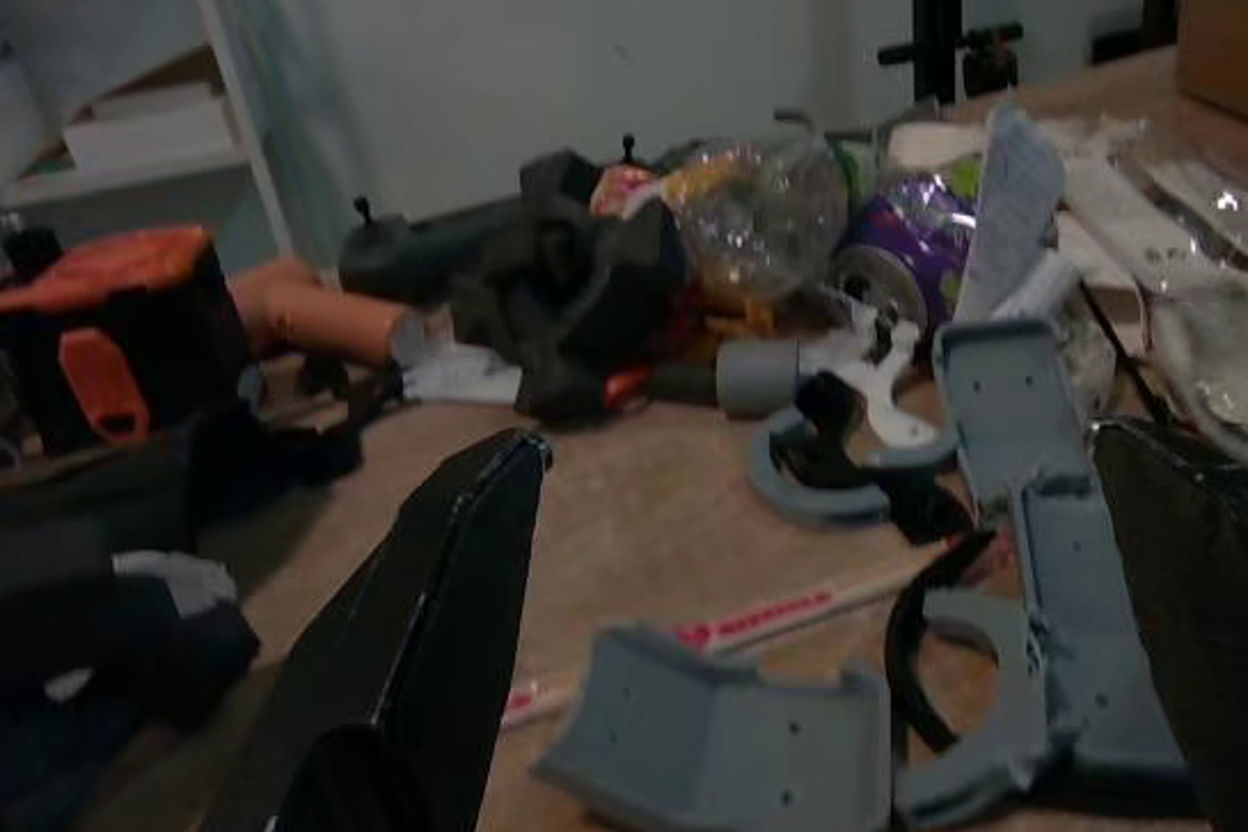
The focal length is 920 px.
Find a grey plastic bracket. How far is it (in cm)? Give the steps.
Location: (697, 750)
Edges: (574, 719), (891, 779)
Size in the image = √((891 − 574)² + (779 − 719)²) = 323 px
Real size ≈ 7.5 cm
Depth = focal length × real size ÷ size in the image = 920 × 7.5 ÷ 323 = 21.4 cm
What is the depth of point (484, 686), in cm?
8.2
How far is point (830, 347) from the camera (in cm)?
38.2
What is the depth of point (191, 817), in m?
0.226
